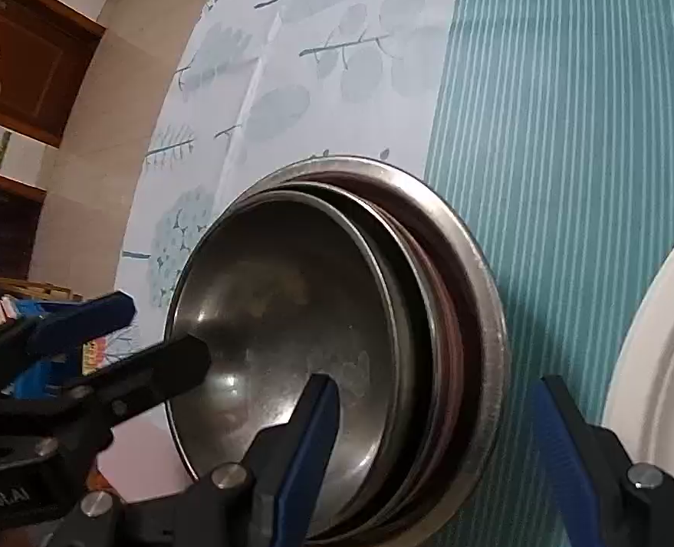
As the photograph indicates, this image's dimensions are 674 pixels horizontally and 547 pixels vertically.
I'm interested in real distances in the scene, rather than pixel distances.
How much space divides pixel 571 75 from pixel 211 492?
20.4 cm

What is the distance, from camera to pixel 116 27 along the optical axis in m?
2.620

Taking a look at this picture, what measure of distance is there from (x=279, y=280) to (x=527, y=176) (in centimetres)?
10.8

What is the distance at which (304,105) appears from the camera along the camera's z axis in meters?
0.263

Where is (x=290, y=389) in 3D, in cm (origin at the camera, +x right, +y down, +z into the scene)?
(-1.7, 4.1, 16.2)

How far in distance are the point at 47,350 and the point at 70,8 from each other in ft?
11.661

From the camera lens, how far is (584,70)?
17.2 cm

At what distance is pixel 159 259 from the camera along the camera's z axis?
1.042ft

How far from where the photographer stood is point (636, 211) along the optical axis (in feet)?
0.498

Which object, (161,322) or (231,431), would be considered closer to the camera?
(231,431)

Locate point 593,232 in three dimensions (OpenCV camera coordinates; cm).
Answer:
(9.8, -1.6, 16.1)

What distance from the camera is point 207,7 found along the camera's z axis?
1.215 ft

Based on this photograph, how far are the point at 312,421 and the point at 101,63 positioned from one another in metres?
3.271

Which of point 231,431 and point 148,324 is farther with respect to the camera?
point 148,324

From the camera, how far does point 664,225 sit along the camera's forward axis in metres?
0.145

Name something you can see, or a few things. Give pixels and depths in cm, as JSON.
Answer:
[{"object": "teal runner", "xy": [649, 41], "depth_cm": 15.5}]

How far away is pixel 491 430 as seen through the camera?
116 mm

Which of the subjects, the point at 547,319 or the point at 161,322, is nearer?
the point at 547,319
